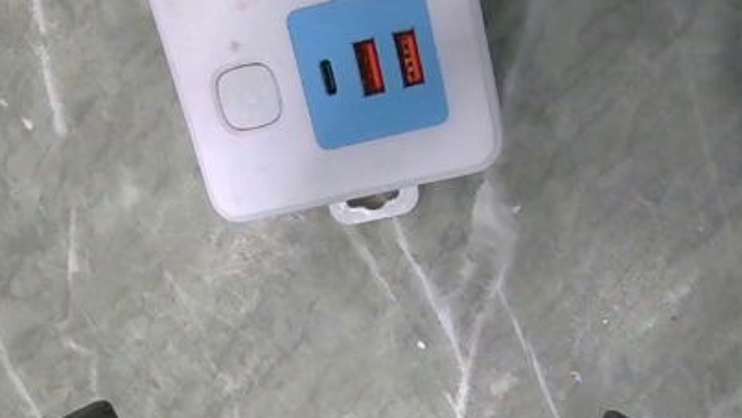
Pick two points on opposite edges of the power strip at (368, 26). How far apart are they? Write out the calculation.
Real size ≈ 7.7 cm
Endpoints: (169, 65), (478, 6)
Size in pixels = √((478 − 169)² + (65 − 6)²) = 315 px
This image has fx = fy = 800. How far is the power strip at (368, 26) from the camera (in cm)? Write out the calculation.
Distance from the camera = focal length × real size / size in pixels = 800 × 7.7 / 315 = 19.6 cm
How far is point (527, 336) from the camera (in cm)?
24.8
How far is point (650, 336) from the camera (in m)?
0.24
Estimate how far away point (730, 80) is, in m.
0.21
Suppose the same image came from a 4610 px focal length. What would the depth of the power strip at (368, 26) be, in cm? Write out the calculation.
Distance from the camera = focal length × real size / size in pixels = 4610 × 7.7 / 315 = 112.7 cm
